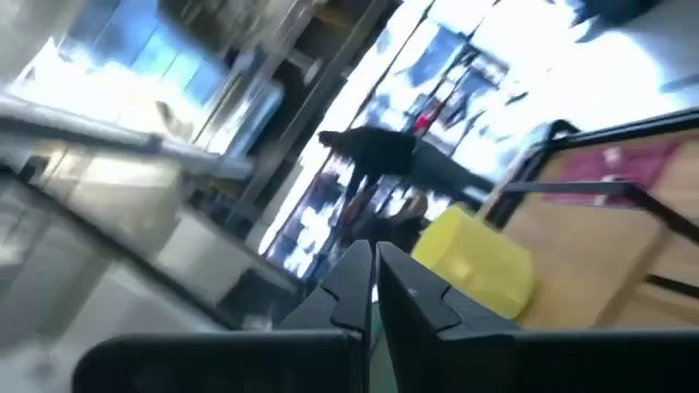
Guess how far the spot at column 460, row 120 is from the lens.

3.54 m

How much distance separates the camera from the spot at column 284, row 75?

3.51 m

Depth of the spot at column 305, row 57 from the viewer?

3.51 m

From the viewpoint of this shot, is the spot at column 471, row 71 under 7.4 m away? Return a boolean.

true

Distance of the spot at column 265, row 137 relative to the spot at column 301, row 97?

0.53 m

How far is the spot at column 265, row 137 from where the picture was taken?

3.54 m

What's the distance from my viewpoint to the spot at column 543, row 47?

3.46 m

